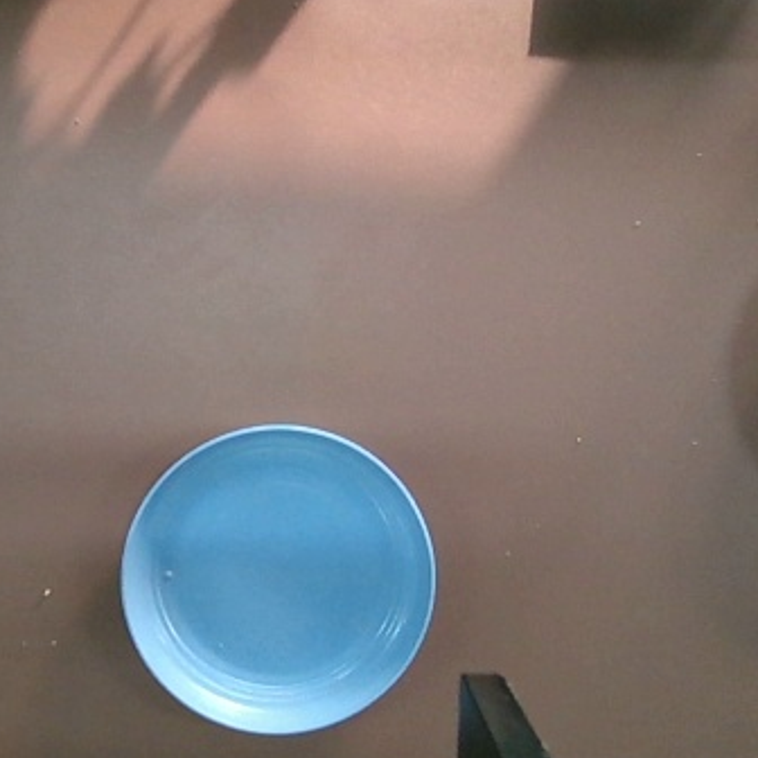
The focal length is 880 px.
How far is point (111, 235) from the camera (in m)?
0.56
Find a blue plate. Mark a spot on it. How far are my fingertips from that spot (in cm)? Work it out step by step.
Where the fingertips would meet: pixel (205, 692), depth: about 16.4 cm
Blue plate: pixel (280, 549), depth: about 56.9 cm
Forward = object depth - fingertip depth = 56.9 - 16.4 = 40.5 cm
Right of the fingertips: about 2.4 cm
Down from the fingertips: about 6.0 cm
Distance = sqrt(forward^2 + right^2 + down^2) = sqrt(40.5^2 + 2.4^2 + 6.0^2) = 41.0 cm
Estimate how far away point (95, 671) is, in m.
0.57
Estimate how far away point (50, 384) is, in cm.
56.6
